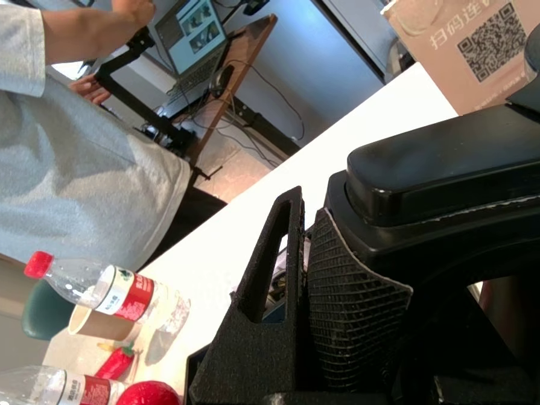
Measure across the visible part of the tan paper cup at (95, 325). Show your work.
Real span ~ 10.3 cm
Endpoints: (70, 318), (129, 335)
Span in the image = sqrt((129 - 70)**2 + (335 - 318)**2) = 61 px
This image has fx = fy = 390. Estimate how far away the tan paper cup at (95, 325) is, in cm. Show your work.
Distance from the camera = focal length * real span / span in the image = 390 * 10.3 / 61 = 65.9 cm
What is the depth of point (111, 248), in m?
0.853
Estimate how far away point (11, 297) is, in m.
2.035
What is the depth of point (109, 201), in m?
0.822
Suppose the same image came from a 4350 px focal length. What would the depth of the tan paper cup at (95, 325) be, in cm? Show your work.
Distance from the camera = focal length * real span / span in the image = 4350 * 10.3 / 61 = 734.5 cm
